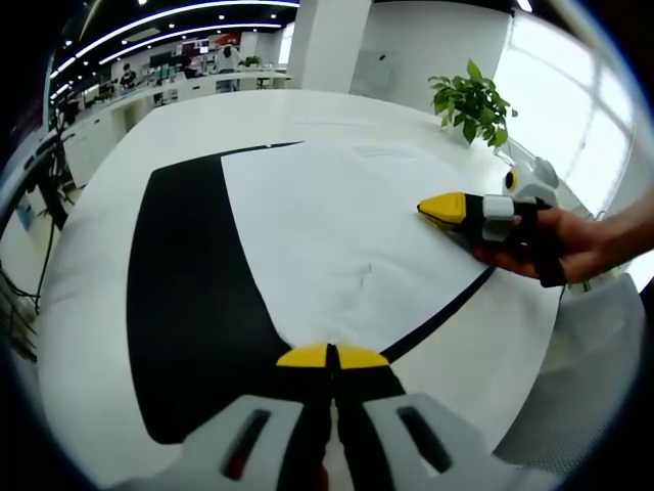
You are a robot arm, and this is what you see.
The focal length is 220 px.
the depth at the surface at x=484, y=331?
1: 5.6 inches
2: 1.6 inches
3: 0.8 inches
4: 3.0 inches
1
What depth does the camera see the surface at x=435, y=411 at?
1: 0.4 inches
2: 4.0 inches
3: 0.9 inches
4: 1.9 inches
4
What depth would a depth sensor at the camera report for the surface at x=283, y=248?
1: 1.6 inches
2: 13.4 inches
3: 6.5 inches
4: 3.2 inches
3
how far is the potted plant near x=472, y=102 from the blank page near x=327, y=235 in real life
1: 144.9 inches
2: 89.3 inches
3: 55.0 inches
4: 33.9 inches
4
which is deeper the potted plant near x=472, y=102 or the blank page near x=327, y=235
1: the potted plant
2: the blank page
1
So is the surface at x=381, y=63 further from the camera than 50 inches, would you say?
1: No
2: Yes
2
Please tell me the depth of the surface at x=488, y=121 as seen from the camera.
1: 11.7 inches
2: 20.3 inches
2
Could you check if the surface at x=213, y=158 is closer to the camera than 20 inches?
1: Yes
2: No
1
